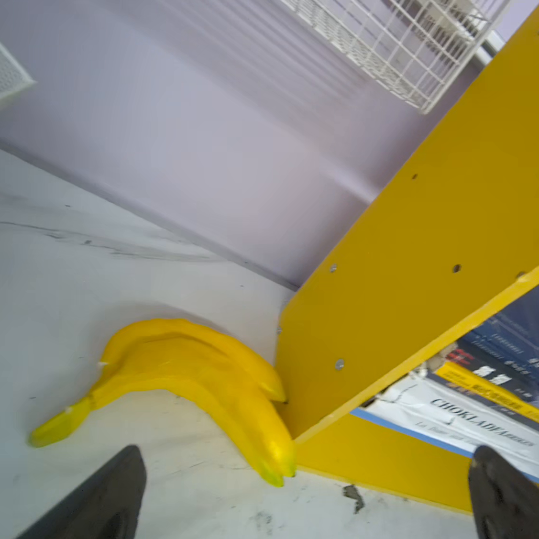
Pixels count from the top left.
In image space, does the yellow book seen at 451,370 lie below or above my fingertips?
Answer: Above.
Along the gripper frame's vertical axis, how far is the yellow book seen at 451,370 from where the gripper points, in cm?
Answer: Down 6.3cm.
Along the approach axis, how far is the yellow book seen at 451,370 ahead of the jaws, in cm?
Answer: 11.0cm.
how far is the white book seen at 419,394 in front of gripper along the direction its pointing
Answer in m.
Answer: 0.129m.
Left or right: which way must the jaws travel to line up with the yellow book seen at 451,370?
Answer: Right.
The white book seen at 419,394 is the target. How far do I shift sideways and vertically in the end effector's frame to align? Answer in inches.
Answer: Right 3.4in / down 4.0in.
